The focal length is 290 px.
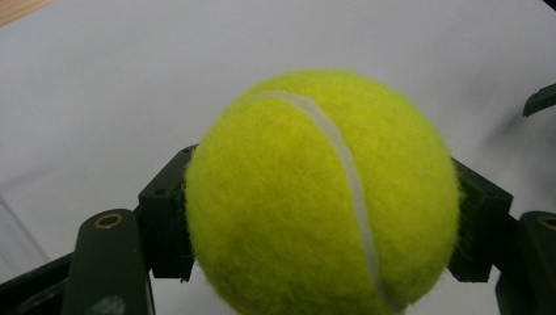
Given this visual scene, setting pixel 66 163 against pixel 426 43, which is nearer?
pixel 66 163

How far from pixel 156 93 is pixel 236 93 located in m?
0.07

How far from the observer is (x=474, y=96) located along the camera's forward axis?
1.001ft

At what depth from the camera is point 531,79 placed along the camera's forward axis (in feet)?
1.08

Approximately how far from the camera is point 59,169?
20.4cm

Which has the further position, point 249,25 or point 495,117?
point 495,117

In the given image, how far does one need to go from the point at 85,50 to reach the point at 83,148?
85mm

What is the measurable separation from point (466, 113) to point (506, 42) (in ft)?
0.41

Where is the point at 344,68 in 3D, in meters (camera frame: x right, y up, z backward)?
(0.065, 0.087, -0.279)

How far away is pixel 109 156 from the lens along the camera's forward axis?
213 mm

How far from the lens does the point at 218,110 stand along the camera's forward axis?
0.788 ft

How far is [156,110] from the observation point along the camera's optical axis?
0.23 meters

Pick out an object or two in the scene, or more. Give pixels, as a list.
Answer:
- tennis ball [321,197]

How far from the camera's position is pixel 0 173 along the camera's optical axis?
0.646ft

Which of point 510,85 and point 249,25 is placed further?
point 510,85

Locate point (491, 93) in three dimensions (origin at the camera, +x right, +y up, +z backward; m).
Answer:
(0.235, 0.071, -0.311)

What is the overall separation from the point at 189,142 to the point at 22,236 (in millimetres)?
126

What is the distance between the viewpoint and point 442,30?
1.057ft
